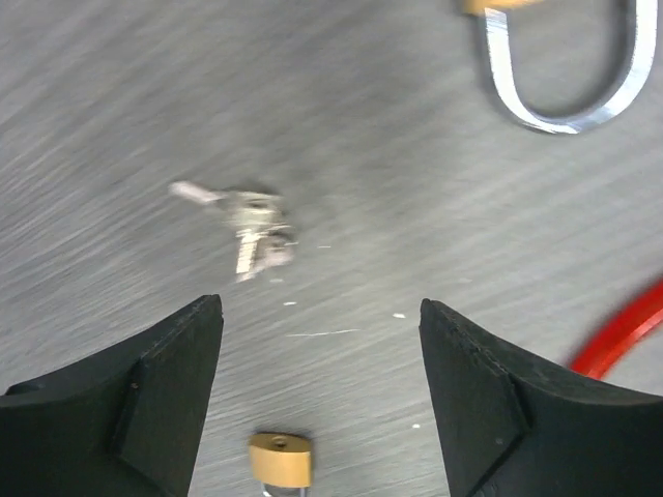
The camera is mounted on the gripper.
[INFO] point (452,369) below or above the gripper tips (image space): below
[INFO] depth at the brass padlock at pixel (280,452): 257 mm
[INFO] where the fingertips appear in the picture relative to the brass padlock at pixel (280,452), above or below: above
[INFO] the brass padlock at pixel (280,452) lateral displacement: 24 mm left
